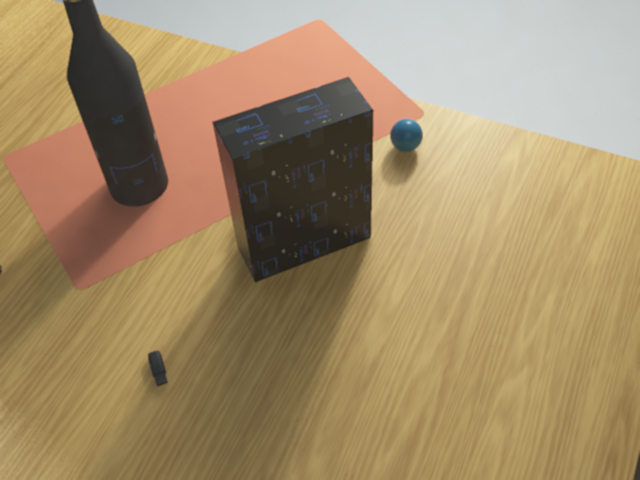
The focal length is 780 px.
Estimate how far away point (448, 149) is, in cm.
101.4
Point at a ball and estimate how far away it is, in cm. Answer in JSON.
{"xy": [406, 135], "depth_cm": 98.2}
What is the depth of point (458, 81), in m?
2.442
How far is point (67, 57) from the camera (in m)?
1.163
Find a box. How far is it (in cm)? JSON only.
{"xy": [299, 176], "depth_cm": 79.2}
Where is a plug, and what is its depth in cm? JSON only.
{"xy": [157, 367], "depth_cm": 82.1}
